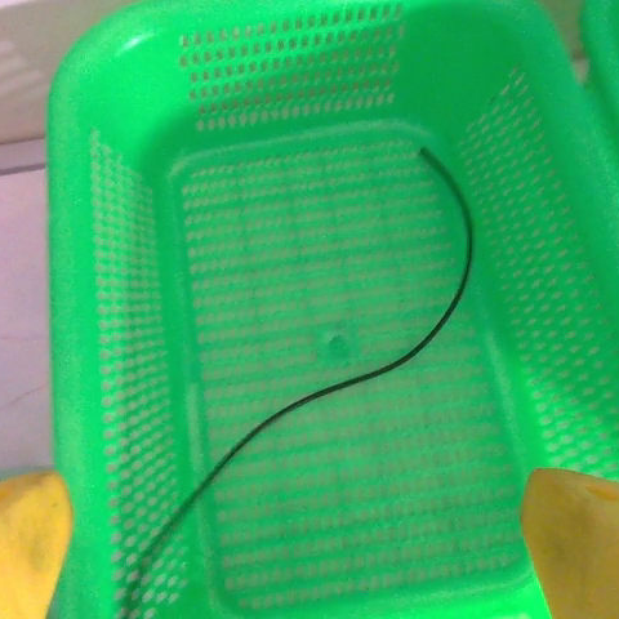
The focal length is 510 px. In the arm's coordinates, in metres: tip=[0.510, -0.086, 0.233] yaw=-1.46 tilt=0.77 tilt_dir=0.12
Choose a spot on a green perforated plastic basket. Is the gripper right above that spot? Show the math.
Green perforated plastic basket: at (258, 235)
Spot straight below the gripper: (301, 485)
Offset right in the picture: about -0.026 m
Offset up in the picture: about 0.156 m
Picture right, in the arm's axes = (cos(yaw), sin(yaw)) = (cos(-1.46), sin(-1.46)) = (0.111, -0.994)
Picture up, in the arm's axes = (-sin(yaw), cos(yaw)) = (0.994, 0.111)
Move = offset right * picture right + offset up * picture up = -0.026 * (0.111, -0.994) + 0.156 * (0.994, 0.111) = (0.152, 0.043) m
Goal = tip + move = (0.510, -0.086) + (0.152, 0.043) = (0.662, -0.043) m
Distance to move = sqrt(0.152^2 + 0.043^2) = 0.158 m
Lined up (within 0.02 m)? 0.158 >= 0.02, so no
